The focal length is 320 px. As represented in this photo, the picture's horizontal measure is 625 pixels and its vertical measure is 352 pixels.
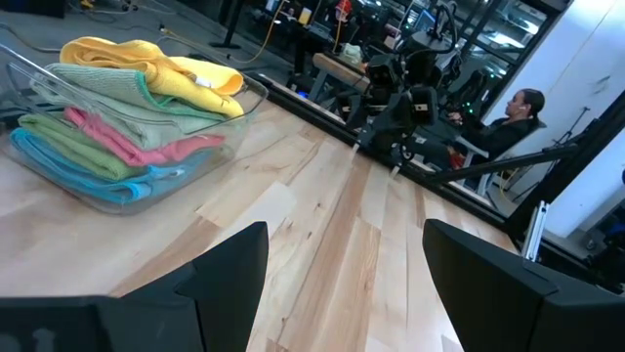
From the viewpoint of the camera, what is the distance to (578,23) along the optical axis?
3.381 m

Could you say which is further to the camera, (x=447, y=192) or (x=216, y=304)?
(x=447, y=192)

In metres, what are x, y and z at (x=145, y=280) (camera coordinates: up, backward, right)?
(-0.079, -0.247, -0.134)

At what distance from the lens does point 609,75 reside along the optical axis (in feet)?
11.224

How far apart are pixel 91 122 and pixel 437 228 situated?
31.6 centimetres

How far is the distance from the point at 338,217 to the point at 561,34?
4323 millimetres

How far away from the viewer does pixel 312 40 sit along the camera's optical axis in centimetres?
342.6

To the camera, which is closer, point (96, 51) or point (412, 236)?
point (96, 51)

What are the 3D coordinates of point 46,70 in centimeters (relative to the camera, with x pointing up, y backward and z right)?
(9.5, -27.6, -23.7)

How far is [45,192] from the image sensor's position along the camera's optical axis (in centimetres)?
27.0

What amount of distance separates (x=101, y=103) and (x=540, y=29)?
444.6 cm

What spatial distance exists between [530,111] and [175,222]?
2.856 m

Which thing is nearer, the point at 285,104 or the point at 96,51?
the point at 96,51

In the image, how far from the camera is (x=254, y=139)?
0.552 m

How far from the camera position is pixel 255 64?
381.4cm

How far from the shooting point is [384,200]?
1.910 ft

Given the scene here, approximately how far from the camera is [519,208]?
72.5cm

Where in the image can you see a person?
(518, 112)
